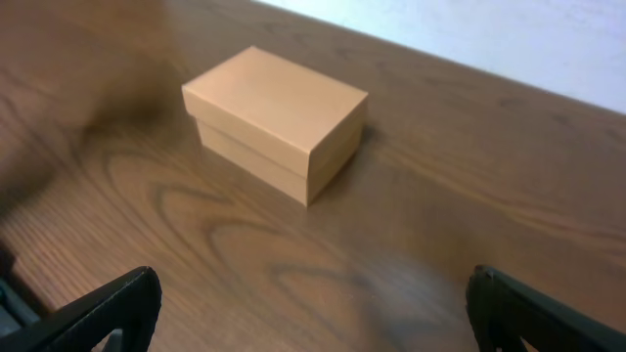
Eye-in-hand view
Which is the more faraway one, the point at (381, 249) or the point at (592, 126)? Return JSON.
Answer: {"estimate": "point at (592, 126)"}
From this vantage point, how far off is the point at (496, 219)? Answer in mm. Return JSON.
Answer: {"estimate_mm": 405}
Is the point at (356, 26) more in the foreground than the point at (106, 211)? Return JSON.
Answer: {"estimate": false}
